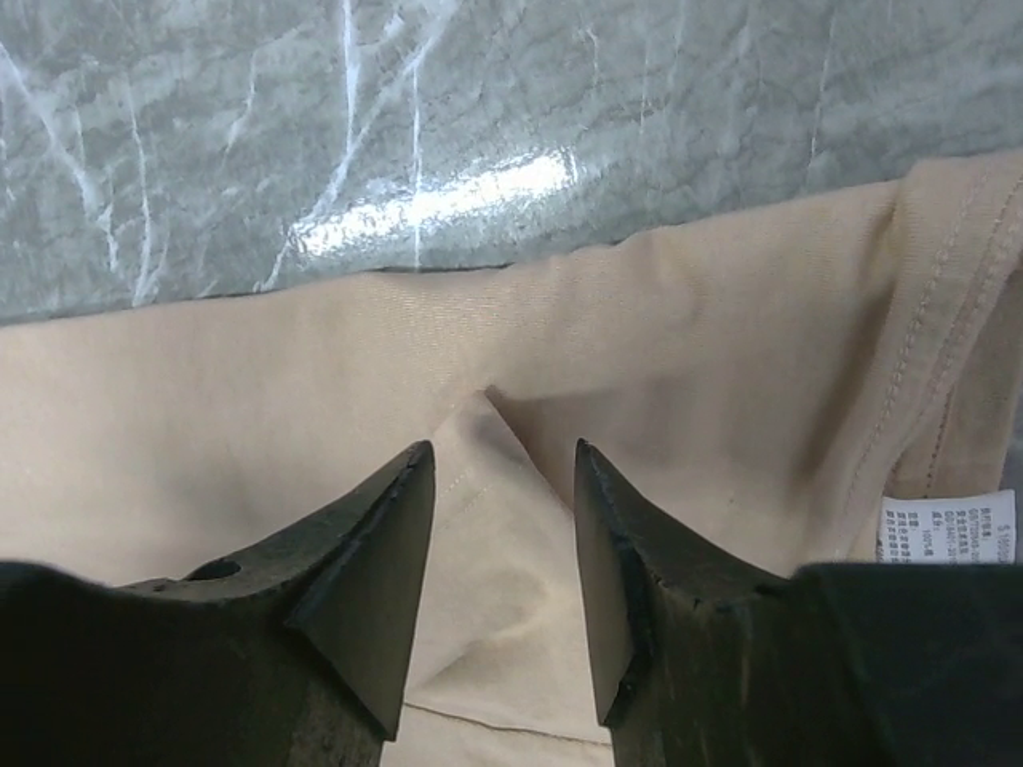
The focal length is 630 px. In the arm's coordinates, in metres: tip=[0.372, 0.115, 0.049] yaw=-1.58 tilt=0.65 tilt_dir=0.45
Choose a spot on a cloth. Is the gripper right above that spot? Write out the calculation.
Cloth: at (776, 366)
Spot straight below the gripper: (519, 438)
Gap right in the image ≈ 0.059 m
Gap up in the image ≈ 0.024 m
Image right, in the arm's axes = (cos(yaw), sin(yaw)) = (cos(-1.58), sin(-1.58)) = (-0.009, -1.000)
Image up, in the arm's axes = (-sin(yaw), cos(yaw)) = (1.000, -0.009)
Move = gap right * image right + gap up * image up = 0.059 * (-0.009, -1.000) + 0.024 * (1.000, -0.009) = (0.023, -0.059) m
Goal = tip + move = (0.372, 0.115) + (0.023, -0.059) = (0.395, 0.056) m
Length of the move = sqrt(0.023^2 + (-0.059)^2) = 0.063 m
Lined up (within 0.02 m)? 0.063 >= 0.02, so no
